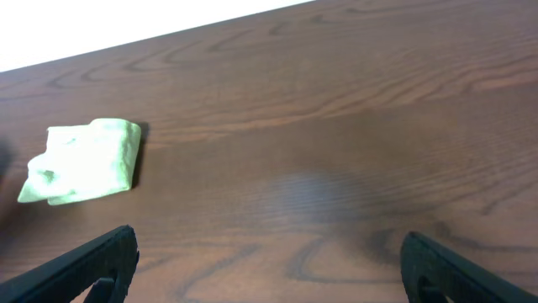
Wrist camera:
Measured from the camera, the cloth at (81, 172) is 40 centimetres away.
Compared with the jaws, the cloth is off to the left.
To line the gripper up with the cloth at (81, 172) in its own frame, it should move 28 centimetres left and 12 centimetres down.
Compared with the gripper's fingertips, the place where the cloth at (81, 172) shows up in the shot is higher.
